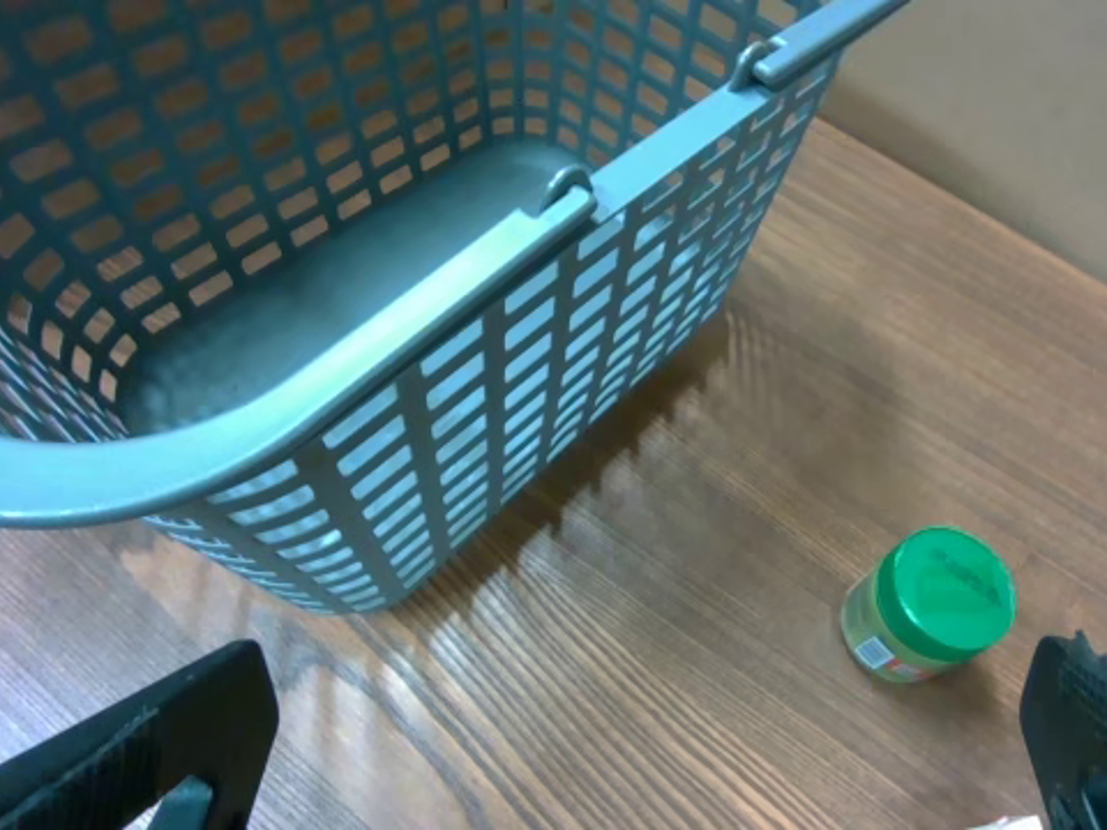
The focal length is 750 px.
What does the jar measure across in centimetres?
6.3 cm
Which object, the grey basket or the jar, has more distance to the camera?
the grey basket
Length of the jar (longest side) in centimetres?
9.8 cm
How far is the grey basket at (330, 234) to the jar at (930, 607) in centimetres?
45.8 cm
